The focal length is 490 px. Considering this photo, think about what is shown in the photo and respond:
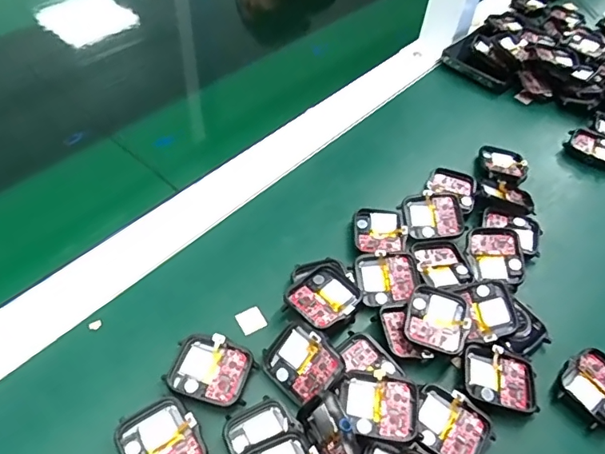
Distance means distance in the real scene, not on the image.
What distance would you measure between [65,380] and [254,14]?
1252 mm

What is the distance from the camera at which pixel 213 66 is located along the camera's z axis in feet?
2.956

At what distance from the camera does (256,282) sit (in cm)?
32.6

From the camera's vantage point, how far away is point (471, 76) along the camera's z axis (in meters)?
0.498

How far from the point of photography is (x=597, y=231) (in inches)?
15.03

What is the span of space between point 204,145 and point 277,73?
228mm

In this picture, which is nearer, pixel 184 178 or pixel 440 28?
pixel 440 28

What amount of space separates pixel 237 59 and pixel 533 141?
121.2 cm

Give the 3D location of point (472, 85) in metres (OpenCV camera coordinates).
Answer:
(0.174, -0.145, 0.499)

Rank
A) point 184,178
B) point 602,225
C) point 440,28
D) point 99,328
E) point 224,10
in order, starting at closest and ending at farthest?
1. point 99,328
2. point 602,225
3. point 440,28
4. point 184,178
5. point 224,10

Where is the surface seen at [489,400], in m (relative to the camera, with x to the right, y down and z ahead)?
(0.108, 0.100, 0.282)

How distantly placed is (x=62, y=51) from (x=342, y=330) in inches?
39.12

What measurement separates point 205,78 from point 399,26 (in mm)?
368

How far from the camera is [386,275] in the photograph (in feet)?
1.079

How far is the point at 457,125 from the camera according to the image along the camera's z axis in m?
0.463

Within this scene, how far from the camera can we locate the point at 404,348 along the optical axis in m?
0.294

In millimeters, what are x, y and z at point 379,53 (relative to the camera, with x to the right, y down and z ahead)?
(124, -282, 790)

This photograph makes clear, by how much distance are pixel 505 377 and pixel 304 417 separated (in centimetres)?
12.4

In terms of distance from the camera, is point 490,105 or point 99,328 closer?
point 99,328

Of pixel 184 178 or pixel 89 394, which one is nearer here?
pixel 89 394

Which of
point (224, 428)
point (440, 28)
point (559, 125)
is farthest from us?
point (440, 28)

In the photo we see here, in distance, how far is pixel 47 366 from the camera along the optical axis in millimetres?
279

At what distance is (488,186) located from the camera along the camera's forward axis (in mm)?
401
